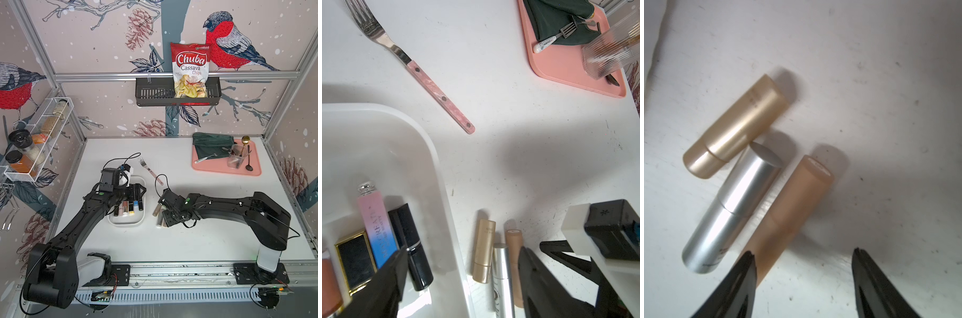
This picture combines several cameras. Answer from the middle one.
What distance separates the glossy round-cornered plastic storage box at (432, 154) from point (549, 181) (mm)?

approx. 240 mm

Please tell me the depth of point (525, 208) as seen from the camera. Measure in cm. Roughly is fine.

approx. 28 cm

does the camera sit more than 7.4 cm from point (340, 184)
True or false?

true

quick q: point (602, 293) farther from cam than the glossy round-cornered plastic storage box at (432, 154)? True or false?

true

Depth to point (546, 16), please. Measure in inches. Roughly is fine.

approx. 16 in

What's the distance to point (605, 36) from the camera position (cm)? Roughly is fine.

approx. 44 cm

